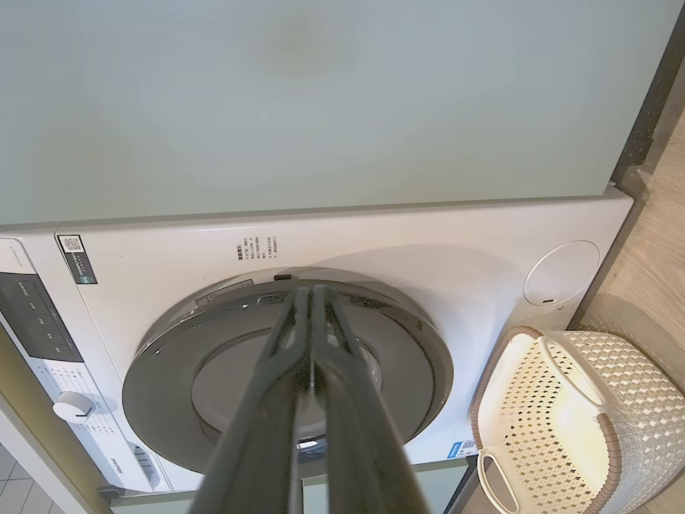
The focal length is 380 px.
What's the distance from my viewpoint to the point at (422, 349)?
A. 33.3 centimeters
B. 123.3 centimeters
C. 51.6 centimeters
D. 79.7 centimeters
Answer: C
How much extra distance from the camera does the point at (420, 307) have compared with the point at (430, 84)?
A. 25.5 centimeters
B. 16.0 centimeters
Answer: B
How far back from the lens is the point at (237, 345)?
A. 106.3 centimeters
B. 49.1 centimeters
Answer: B
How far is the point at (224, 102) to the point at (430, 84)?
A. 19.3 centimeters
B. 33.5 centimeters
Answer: A
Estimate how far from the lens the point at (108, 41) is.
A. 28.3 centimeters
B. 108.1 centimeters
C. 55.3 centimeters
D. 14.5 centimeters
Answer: A
